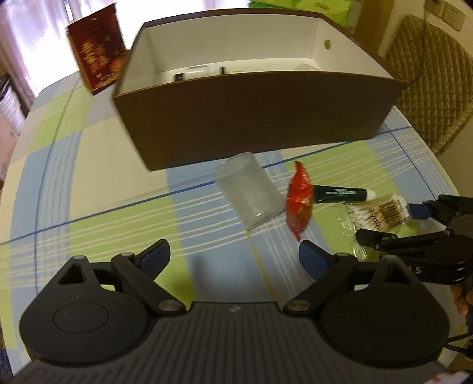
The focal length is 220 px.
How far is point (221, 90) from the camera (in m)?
0.173
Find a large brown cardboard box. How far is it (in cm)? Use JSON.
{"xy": [260, 118], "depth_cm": 21.4}
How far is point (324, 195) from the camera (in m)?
0.235
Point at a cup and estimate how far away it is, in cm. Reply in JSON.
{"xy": [248, 195], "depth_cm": 24.1}
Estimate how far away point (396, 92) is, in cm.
20.2
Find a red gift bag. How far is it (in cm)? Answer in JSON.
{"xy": [97, 53], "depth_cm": 27.3}
